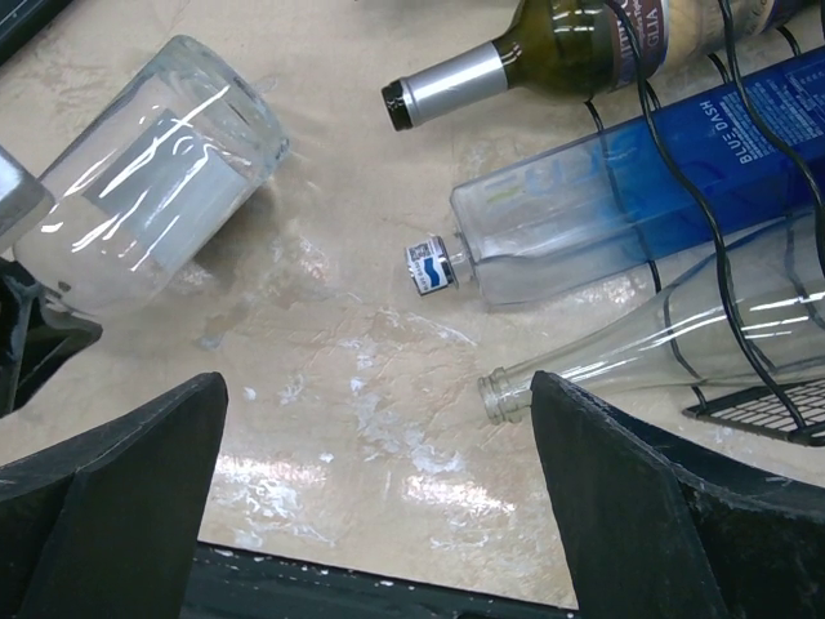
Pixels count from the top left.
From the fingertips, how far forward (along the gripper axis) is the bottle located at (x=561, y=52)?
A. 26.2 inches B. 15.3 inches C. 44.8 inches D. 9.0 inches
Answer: D. 9.0 inches
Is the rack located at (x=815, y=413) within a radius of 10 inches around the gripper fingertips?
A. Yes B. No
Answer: A. Yes
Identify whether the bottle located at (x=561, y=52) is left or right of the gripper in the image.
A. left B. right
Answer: B. right
